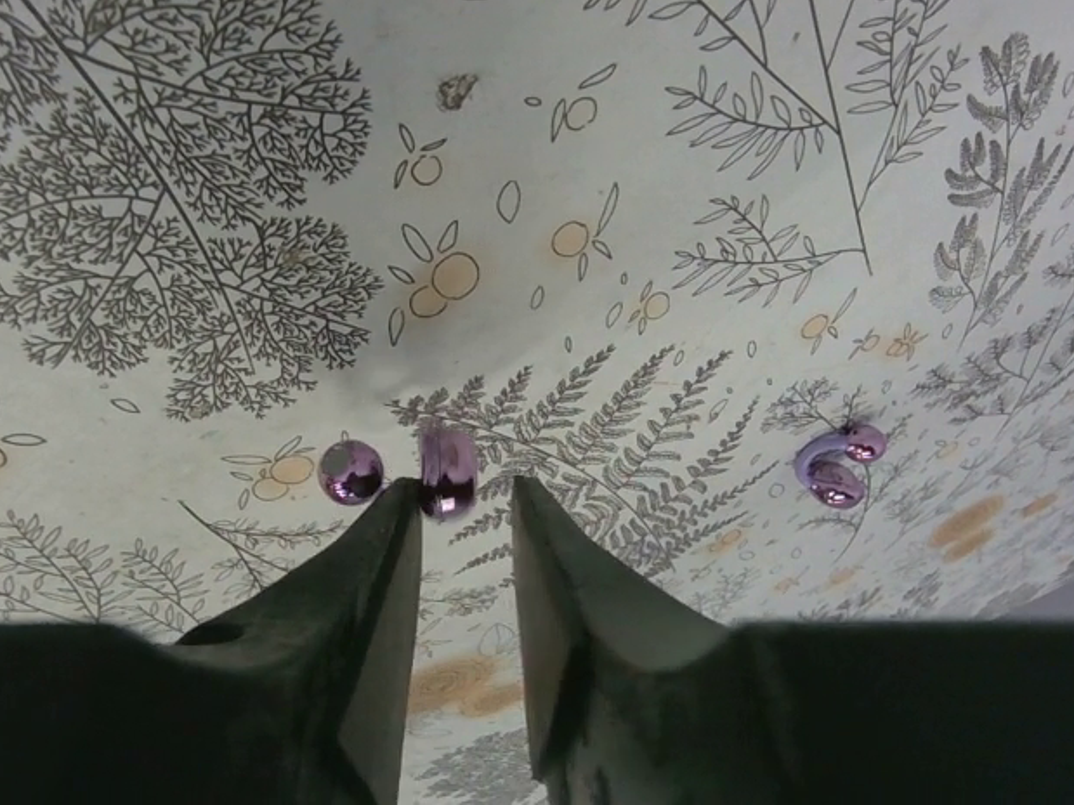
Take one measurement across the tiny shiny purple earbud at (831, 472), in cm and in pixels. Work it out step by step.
Real span ≈ 2.7 cm
Edges: (820, 500), (853, 425)
Span in pixels = sqrt((853 - 820)^2 + (500 - 425)^2) = 82 px
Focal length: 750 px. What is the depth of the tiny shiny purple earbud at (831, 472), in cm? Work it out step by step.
Distance = focal length * real span / span in pixels = 750 * 2.7 / 82 = 24.7 cm
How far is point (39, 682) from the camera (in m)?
0.032
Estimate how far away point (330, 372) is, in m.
0.153
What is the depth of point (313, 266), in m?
0.134
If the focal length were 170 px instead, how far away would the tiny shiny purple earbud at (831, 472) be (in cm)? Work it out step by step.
Distance = focal length * real span / span in pixels = 170 * 2.7 / 82 = 5.6 cm
